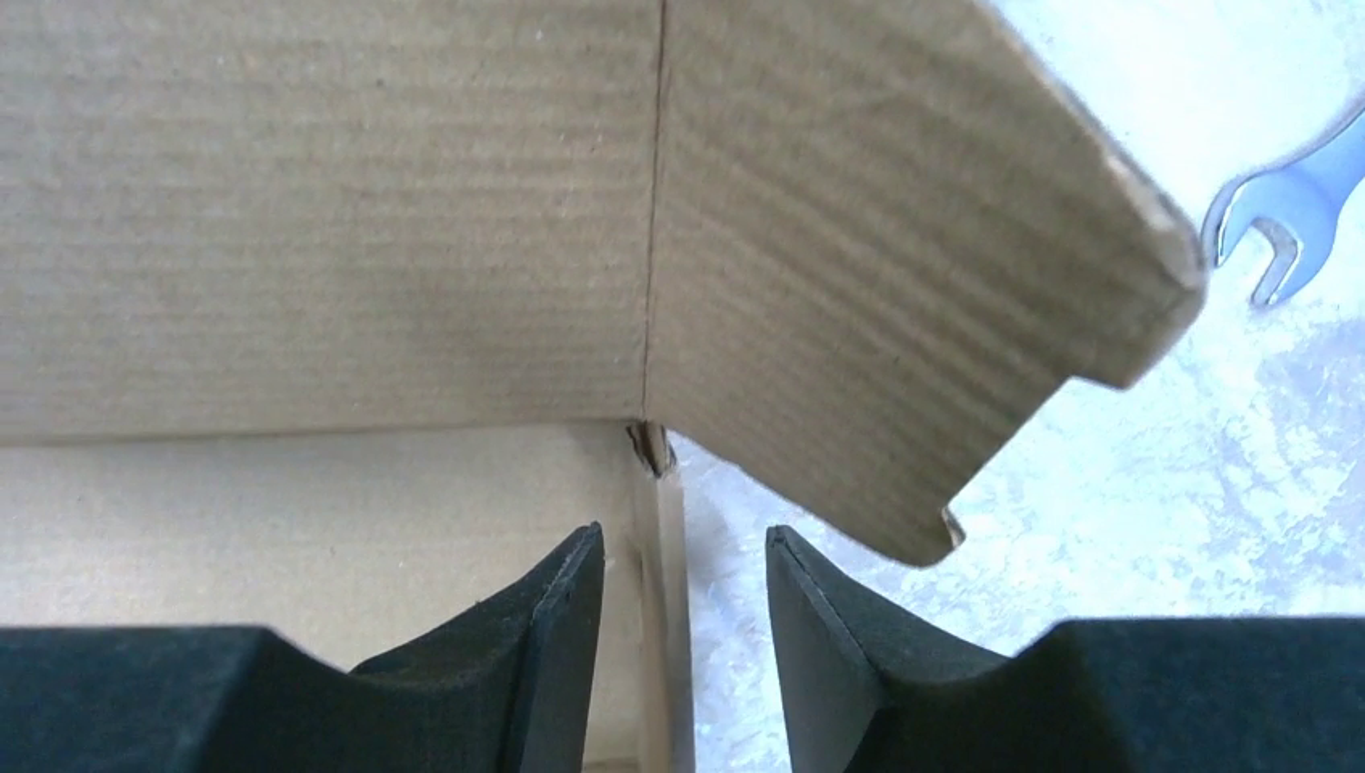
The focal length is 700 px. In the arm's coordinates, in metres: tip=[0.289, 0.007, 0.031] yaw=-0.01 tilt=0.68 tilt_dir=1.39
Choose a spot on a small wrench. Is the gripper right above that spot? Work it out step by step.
Small wrench: at (1286, 200)
Spot straight below the gripper: (676, 496)
Error right in the picture ≈ 0.157 m
Error up in the picture ≈ 0.072 m
Picture right, in the arm's axes = (cos(yaw), sin(yaw)) = (cos(-0.01), sin(-0.01)) = (1.000, -0.010)
Picture up, in the arm's axes = (-sin(yaw), cos(yaw)) = (0.010, 1.000)
Move = error right × picture right + error up × picture up = 0.157 × (1.000, -0.010) + 0.072 × (0.010, 1.000) = (0.158, 0.070) m
Goal = tip + move = (0.289, 0.007) + (0.158, 0.070) = (0.447, 0.077) m
Length of the move = √(0.158² + 0.070²) = 0.173 m
Lined up (within 0.02 m)? 0.173 ≥ 0.02, so no
